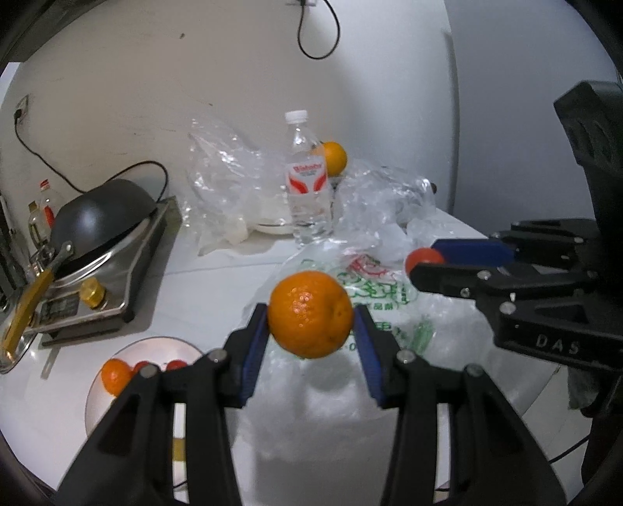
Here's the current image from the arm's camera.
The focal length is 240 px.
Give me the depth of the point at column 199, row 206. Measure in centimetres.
About 37.7 centimetres

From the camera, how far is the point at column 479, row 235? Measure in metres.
About 0.387 metres

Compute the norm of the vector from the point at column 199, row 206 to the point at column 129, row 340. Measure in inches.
About 9.9 inches

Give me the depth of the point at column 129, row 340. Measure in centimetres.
About 25.1 centimetres

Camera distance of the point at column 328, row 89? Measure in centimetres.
About 55.5 centimetres

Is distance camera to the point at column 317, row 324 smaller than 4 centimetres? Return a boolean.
False

